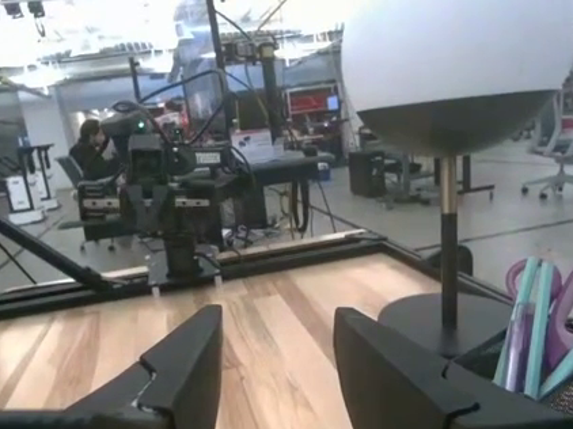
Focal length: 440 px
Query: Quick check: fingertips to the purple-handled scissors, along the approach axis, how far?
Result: approximately 16.4 cm
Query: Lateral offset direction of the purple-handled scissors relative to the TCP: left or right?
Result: right
